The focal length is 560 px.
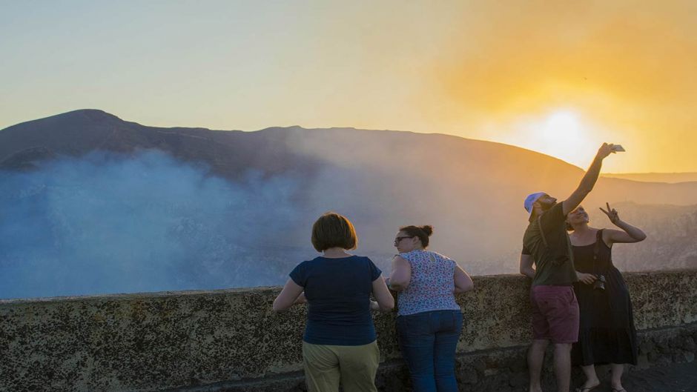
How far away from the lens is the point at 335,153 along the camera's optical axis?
4469 cm

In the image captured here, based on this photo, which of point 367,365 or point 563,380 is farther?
point 563,380

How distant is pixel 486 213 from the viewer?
39188mm

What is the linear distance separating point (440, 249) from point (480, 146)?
69.4ft

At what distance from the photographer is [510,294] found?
4414mm

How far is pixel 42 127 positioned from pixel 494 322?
4029 centimetres

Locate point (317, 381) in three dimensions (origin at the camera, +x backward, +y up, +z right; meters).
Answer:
(-2.81, -0.93, -0.15)

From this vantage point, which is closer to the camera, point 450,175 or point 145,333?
point 145,333

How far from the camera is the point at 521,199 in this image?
4291 centimetres

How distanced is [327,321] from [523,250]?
6.57 feet

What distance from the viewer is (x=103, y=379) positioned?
9.83ft

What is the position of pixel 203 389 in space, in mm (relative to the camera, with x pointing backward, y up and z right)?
(-3219, -1107, -829)

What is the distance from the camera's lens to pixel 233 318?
3344 millimetres

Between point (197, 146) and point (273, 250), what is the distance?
1368 centimetres

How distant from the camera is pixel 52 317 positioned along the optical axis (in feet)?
9.54

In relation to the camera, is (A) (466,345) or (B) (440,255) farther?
(A) (466,345)

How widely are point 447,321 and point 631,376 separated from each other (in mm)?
2429

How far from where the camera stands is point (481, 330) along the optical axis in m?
4.25

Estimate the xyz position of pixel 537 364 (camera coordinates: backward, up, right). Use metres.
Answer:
(-4.12, -1.24, 1.38)

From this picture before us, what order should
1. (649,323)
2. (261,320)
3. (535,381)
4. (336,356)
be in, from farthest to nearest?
(649,323)
(535,381)
(261,320)
(336,356)

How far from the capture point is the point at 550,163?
50844 millimetres

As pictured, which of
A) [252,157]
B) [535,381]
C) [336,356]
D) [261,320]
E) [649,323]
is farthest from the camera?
[252,157]

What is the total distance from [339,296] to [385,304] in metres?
0.26
